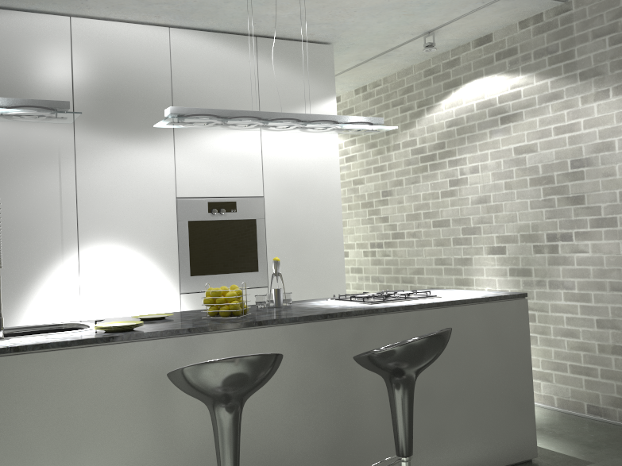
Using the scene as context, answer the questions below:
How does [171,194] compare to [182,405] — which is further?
[171,194]

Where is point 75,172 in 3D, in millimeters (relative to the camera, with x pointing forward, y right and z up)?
(4816, -1608, 414)

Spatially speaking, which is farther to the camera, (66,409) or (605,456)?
(605,456)

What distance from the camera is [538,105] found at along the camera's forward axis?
5.33 m

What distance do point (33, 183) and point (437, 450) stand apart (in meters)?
3.05

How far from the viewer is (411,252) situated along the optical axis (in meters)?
6.82

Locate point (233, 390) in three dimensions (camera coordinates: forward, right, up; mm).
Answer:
(2642, -287, -585)

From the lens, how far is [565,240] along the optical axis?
5.16m

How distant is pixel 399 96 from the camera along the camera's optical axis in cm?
689

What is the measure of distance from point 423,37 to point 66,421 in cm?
414

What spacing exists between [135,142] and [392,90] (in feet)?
9.73

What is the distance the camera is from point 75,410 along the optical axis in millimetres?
2931

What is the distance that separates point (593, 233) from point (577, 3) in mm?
1640

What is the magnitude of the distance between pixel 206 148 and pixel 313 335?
7.42 feet

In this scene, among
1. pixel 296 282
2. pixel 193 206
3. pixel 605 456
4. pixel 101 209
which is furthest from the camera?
pixel 296 282

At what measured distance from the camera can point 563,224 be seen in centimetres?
517

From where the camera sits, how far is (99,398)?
2.98 metres

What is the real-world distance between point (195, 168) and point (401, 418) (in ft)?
9.07

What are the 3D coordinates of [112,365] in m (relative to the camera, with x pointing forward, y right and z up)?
(3.01, -0.84, -0.56)

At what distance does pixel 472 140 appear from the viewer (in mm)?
5996

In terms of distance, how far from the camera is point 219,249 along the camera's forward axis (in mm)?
5271

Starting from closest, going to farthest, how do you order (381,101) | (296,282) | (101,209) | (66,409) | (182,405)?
(66,409) < (182,405) < (101,209) < (296,282) < (381,101)
